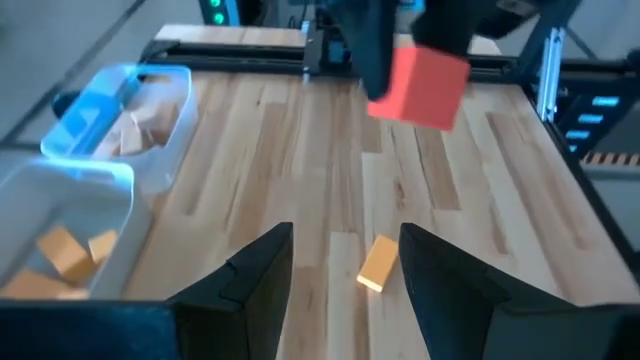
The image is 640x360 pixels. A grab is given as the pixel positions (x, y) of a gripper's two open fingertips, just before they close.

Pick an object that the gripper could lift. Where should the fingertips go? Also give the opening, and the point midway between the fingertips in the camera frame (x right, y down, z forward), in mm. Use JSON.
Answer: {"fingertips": [[359, 254], [400, 275]], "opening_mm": 52, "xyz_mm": [66, 95, 376]}

